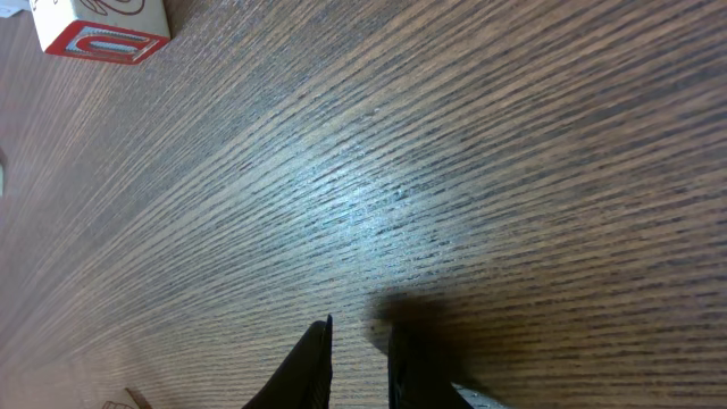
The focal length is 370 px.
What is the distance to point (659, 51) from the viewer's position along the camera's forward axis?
0.194 ft

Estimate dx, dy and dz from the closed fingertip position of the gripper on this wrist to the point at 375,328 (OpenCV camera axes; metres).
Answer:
(0.004, 0.000, 0.007)

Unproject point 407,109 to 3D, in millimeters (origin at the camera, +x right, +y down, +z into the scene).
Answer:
(11, -22, 85)

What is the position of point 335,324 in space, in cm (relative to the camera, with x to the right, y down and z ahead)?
(-0.7, 3.6, 10.9)

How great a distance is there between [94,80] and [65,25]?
0.219 ft

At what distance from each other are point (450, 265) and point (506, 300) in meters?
0.01

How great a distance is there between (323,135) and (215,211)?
0.189ft

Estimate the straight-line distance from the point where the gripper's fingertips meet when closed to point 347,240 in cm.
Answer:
2.6

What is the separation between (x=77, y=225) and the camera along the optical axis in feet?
0.68

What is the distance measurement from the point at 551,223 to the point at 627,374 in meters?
0.03

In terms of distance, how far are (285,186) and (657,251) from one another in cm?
8.9

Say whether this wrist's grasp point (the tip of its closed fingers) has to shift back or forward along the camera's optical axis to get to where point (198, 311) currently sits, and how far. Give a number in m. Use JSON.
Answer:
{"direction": "forward", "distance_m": 0.056}

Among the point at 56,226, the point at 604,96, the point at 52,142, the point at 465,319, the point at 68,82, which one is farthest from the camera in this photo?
the point at 56,226

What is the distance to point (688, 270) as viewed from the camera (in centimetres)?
6.2

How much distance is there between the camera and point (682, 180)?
0.06 metres

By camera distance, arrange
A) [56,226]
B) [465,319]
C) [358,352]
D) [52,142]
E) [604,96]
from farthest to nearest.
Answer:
[56,226] > [52,142] > [358,352] > [465,319] > [604,96]

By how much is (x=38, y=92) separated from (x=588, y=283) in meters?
0.27

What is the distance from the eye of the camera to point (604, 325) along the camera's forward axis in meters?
0.07

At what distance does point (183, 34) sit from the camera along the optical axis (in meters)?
0.12

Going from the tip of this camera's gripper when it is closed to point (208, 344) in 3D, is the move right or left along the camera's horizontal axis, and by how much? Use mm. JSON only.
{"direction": "left", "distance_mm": 62}

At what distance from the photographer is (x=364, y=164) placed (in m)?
0.09

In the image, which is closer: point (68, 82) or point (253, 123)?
point (253, 123)

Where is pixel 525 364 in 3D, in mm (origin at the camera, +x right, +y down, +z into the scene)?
(36, 35, 80)

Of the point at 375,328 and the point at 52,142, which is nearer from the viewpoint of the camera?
the point at 375,328

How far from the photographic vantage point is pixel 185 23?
12.3 centimetres

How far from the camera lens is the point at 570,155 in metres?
0.07

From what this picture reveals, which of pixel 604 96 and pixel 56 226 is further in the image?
pixel 56 226
